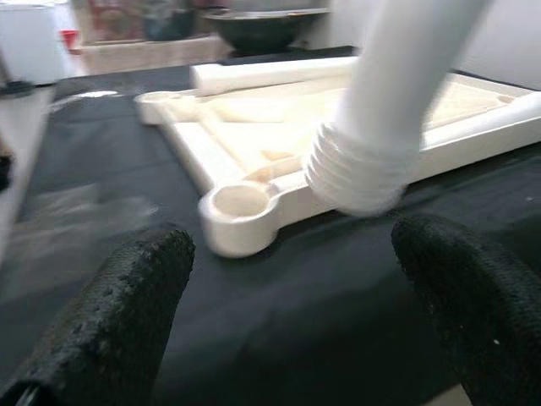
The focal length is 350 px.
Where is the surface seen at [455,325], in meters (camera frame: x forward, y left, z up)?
(0.073, -0.039, -0.026)

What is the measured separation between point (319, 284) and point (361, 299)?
0.027 meters

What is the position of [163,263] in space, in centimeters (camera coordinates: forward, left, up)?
(7.9, 2.5, -1.4)

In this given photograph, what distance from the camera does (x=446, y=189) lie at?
323 millimetres

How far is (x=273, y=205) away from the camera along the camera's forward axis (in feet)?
0.788

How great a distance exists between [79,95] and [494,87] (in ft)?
2.291

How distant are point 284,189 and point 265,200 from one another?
0.052 ft

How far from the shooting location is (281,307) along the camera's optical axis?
21.1cm

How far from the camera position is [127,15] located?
3.507 feet

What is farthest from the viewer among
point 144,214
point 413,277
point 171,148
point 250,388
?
point 171,148

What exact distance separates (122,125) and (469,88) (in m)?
0.517

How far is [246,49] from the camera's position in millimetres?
985

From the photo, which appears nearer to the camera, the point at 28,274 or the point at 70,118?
the point at 28,274

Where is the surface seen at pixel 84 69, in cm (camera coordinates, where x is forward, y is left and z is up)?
(106.6, 58.4, 40.9)

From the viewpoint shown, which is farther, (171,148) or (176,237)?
(171,148)

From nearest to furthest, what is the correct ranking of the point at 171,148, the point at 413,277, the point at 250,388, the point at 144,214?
the point at 413,277 → the point at 250,388 → the point at 144,214 → the point at 171,148

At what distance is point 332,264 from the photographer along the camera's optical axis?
23.9cm

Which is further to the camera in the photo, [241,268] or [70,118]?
[70,118]

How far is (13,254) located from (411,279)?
0.272m

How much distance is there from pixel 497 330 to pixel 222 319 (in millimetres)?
164

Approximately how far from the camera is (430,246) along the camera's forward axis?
0.270 feet

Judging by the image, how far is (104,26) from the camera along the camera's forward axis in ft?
3.459

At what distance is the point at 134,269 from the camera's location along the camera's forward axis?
0.068 metres
